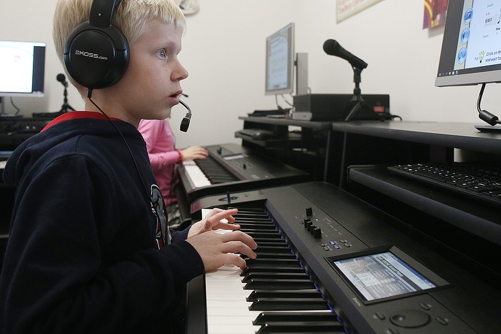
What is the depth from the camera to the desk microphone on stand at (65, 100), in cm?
260.4
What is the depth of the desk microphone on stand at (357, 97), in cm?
137.5
